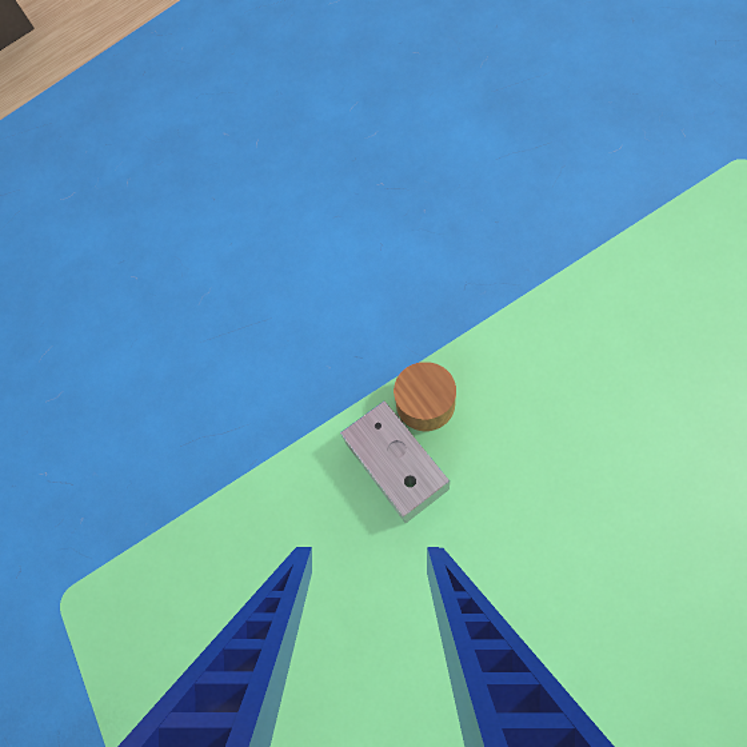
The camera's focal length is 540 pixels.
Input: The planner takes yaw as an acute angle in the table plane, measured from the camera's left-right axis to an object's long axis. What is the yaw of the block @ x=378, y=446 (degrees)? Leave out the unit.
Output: 54
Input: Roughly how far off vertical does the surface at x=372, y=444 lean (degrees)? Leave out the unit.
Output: 90
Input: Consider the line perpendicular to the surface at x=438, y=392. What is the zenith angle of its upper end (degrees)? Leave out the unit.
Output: 0
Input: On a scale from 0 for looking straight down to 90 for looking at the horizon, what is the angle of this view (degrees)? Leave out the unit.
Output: 25
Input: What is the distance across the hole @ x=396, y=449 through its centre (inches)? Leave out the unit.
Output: 0.4
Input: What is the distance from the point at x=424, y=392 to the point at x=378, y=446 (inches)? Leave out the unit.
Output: 1.7
